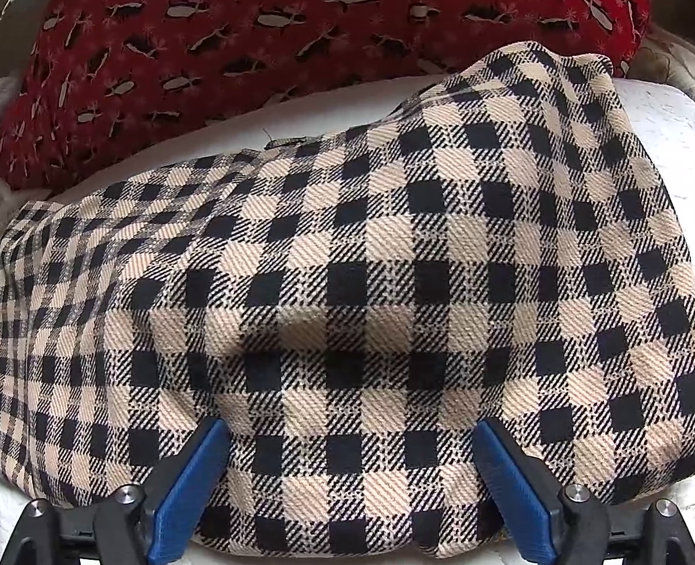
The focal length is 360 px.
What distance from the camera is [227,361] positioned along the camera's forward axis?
11.6 cm

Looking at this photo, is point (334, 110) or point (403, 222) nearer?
point (403, 222)

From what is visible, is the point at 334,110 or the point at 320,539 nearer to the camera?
the point at 320,539

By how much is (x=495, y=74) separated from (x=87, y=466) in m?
0.27

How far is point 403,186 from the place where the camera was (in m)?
0.13

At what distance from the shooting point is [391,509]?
3.96 inches

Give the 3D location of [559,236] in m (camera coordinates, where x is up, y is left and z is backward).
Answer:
(0.022, -0.091, -0.133)

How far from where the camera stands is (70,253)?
0.573ft

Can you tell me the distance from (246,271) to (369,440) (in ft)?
0.24

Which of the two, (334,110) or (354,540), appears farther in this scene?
(334,110)

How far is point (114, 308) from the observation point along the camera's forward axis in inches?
4.86

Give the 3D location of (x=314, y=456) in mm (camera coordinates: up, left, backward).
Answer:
(-60, 11, -112)

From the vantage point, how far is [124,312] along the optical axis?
122 millimetres

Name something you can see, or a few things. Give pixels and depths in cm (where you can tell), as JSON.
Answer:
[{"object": "red patterned blanket", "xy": [249, 5]}, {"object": "checked garment", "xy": [354, 299], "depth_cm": 11.4}]

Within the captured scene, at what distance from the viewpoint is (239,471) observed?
114mm

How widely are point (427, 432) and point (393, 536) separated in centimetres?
3.9

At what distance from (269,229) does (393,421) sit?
0.09 meters

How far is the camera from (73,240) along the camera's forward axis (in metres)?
0.18
